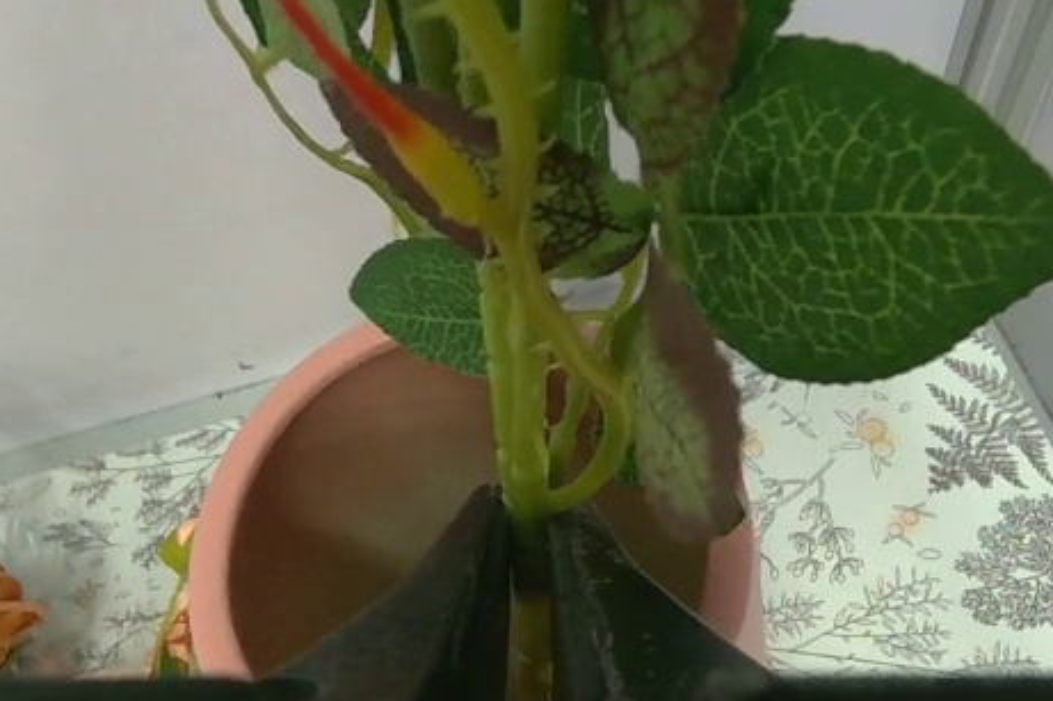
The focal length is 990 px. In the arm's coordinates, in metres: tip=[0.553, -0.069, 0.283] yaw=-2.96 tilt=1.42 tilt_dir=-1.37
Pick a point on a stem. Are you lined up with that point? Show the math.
Stem: pixel (503, 332)
Where the gripper would land if it went straight down: (527, 509)
Offset right in the picture ≈ 0.003 m
Offset up in the picture ≈ 0.002 m
Picture right, in the arm's axes = (cos(yaw), sin(yaw)) = (cos(-2.96), sin(-2.96)) = (-0.984, -0.181)
Picture up, in the arm's axes = (-sin(yaw), cos(yaw)) = (0.181, -0.984)
Move = offset right × picture right + offset up × picture up = 0.003 × (-0.984, -0.181) + 0.002 × (0.181, -0.984) = (-0.003, -0.003) m
New position = tip + move = (0.553, -0.069) + (-0.003, -0.003) = (0.550, -0.072) m
Distance to move = √((-0.003)² + (-0.003)²) = 0.004 m
Lined up (within 0.02 m)? 0.004 < 0.02, so yes
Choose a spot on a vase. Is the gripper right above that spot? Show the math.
Vase: pixel (240, 514)
Where the gripper would land if it went straight down: (527, 509)
Offset right in the picture ≈ -0.047 m
Offset up in the picture ≈ 0.003 m
Picture right, in the arm's axes = (cos(yaw), sin(yaw)) = (cos(-2.96), sin(-2.96)) = (-0.984, -0.181)
Picture up, in the arm's axes = (-sin(yaw), cos(yaw)) = (0.181, -0.984)
Move = offset right × picture right + offset up × picture up = -0.047 × (-0.984, -0.181) + 0.003 × (0.181, -0.984) = (0.047, 0.006) m
New position = tip + move = (0.553, -0.069) + (0.047, 0.006) = (0.600, -0.063) m
Distance to move = √(0.047² + 0.006²) = 0.047 m
Lined up (within 0.02 m)? 0.047 ≥ 0.02, so no
